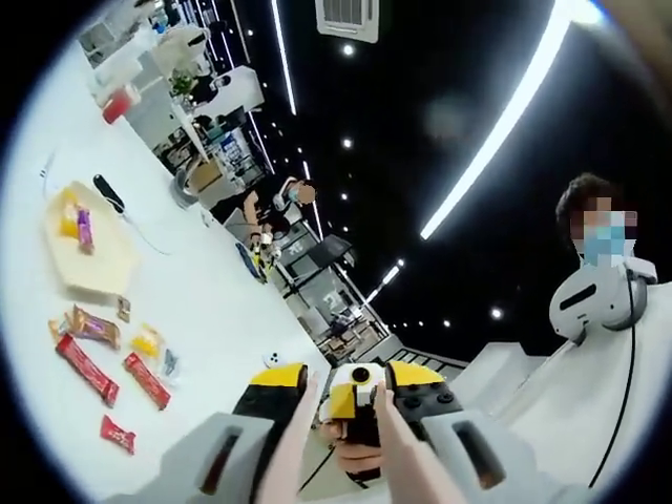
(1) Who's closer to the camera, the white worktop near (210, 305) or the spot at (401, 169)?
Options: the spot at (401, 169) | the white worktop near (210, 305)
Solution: the white worktop near (210, 305)
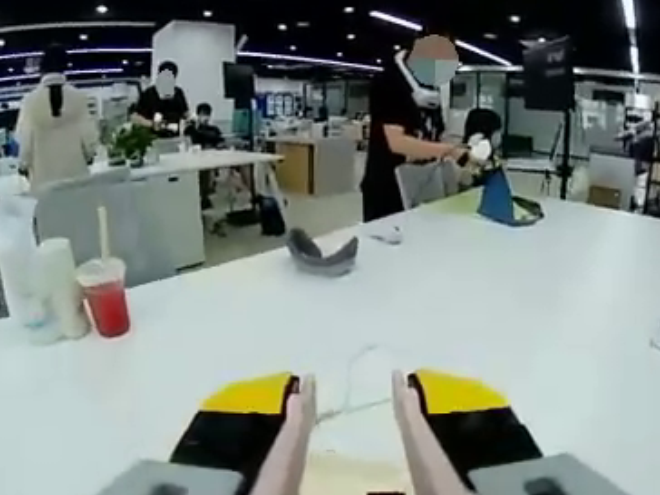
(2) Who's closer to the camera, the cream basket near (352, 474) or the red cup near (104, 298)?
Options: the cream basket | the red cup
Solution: the cream basket
